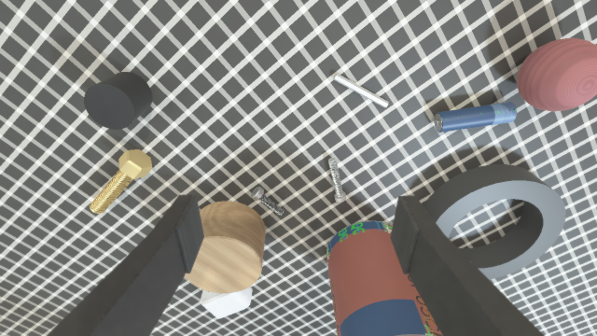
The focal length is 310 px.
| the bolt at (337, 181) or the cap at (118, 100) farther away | The bolt. |
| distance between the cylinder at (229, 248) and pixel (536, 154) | 24.9cm. |
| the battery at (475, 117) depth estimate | 21.0cm. |
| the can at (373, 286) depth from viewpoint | 21.2cm. |
